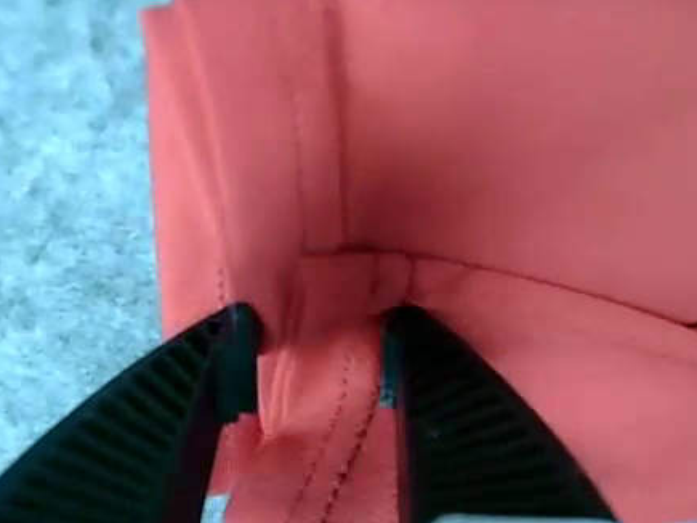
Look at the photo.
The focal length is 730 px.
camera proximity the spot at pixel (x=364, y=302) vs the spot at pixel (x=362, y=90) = spot at pixel (x=362, y=90)
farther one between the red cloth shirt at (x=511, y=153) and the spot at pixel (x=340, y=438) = spot at pixel (x=340, y=438)
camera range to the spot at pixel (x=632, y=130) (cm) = 11
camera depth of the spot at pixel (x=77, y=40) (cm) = 9
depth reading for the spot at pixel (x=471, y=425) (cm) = 10
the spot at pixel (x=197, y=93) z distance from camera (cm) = 10
